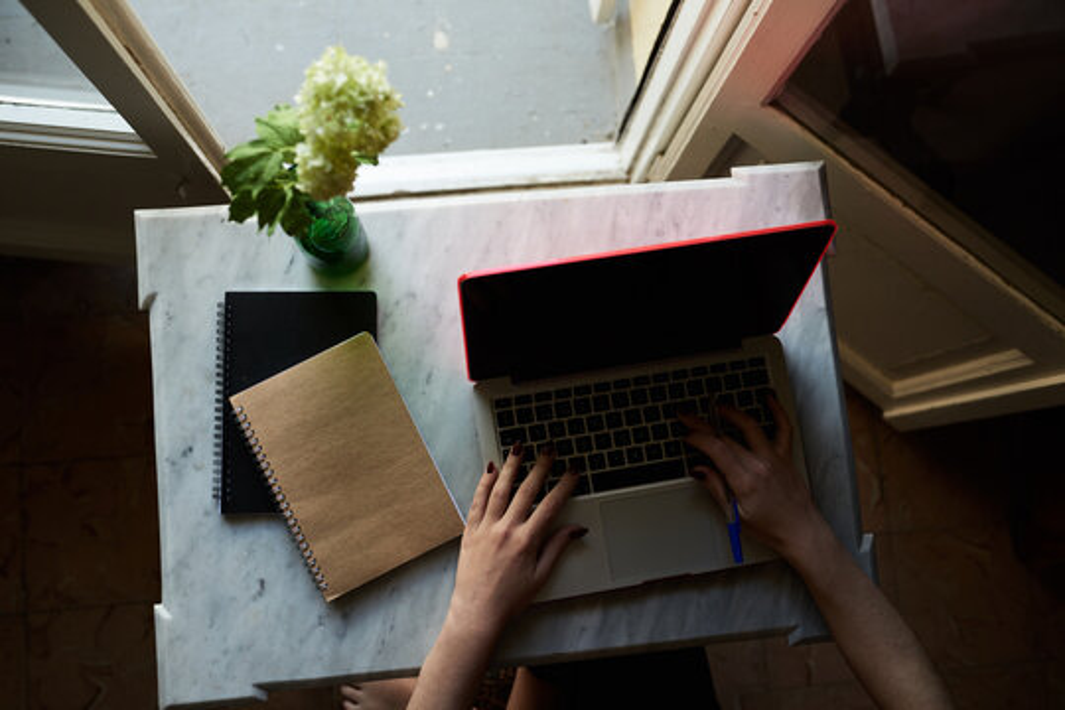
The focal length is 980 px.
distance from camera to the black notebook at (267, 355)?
Estimated at 0.935 m.
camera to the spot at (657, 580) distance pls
Looks like 0.925 m.
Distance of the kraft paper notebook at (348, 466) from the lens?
The camera is 0.925 m from the kraft paper notebook at (348, 466).
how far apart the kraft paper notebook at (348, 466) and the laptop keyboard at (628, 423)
0.268 m
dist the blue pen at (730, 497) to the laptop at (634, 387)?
Around 0.137 m, point to point.
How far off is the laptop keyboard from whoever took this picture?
That's 0.930 m.
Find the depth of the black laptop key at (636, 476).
Looks like 0.929 m.
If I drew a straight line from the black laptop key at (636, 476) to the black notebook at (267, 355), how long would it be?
About 0.369 m.
